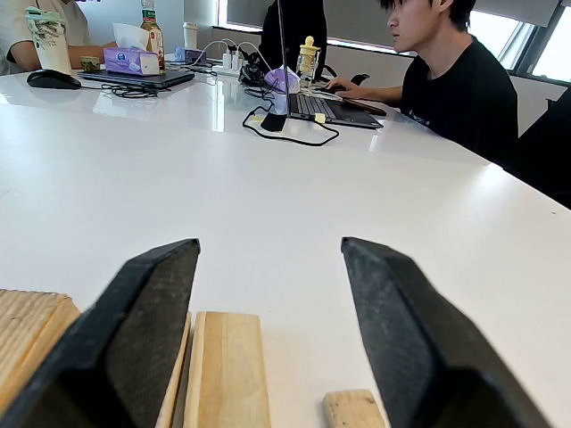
Estimate the camera's range to the spot at 12,373. -> 9.6 cm
Has the spot at 213,71 got more than 42 cm of space between it and the camera? (yes/no) -> yes
What distance separates the spot at 244,275 from the camera? -> 18.9 cm
For the log: distance between the spot at 244,275 and the spot at 307,104? -> 68.2 cm
Estimate the distance from the camera to the spot at 307,104. -> 75.0 cm
which of the spot at 236,326 and the spot at 293,313 does the camera see from farther away -> the spot at 293,313
What distance is the spot at 164,385 from the camera at? -> 7.4 cm
